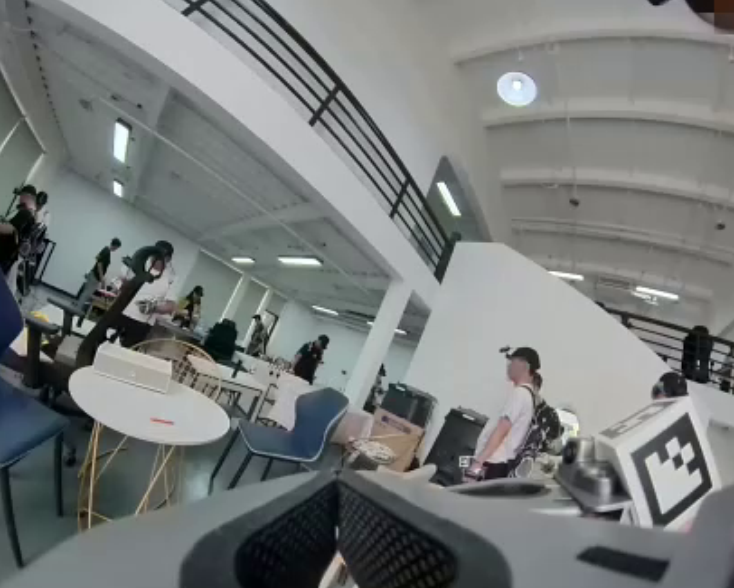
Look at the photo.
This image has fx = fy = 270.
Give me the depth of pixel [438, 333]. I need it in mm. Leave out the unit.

4073

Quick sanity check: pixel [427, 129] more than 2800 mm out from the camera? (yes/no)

yes

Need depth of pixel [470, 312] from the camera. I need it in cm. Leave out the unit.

401.2

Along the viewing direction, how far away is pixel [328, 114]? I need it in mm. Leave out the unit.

2706

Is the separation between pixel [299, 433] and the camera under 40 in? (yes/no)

no

